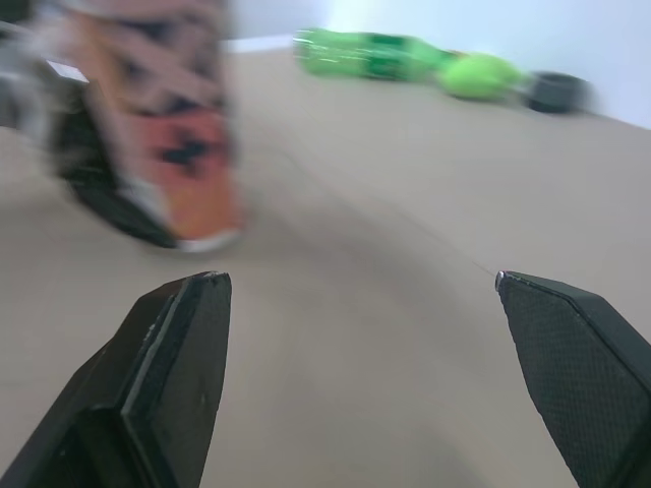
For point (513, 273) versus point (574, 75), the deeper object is point (574, 75).
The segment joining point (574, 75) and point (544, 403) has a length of 0.555 meters.
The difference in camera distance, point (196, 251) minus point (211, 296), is 0.168 meters.
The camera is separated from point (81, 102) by 0.201 meters.
